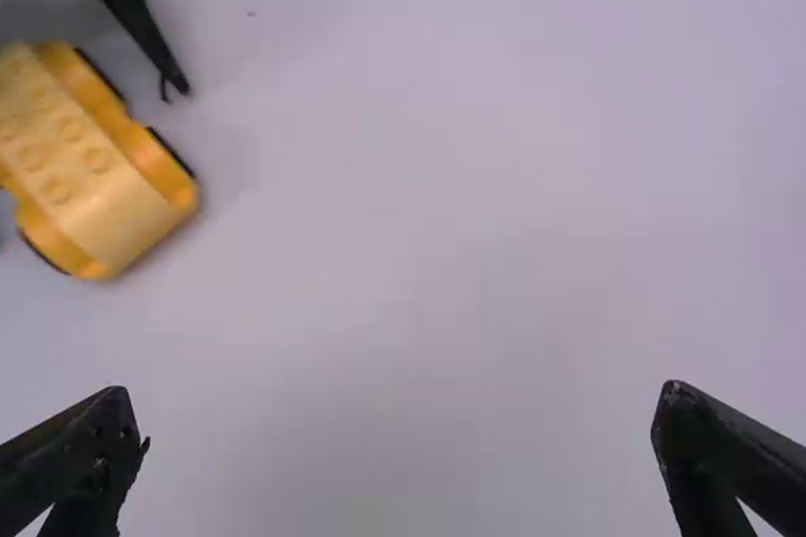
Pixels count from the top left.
Work out how far the gripper fingertips are from the yellow block assembly. Reply in plain English.
Distance from the fingertips to the yellow block assembly: 6.7 in.

